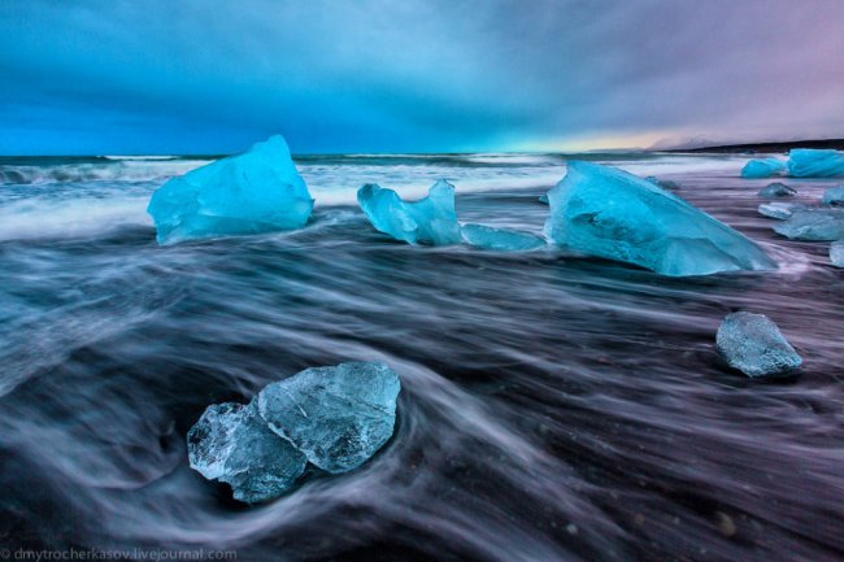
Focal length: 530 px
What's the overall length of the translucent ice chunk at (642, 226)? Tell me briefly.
Looks like 1.7 m.
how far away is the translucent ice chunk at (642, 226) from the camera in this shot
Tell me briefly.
3.7 m from the camera.
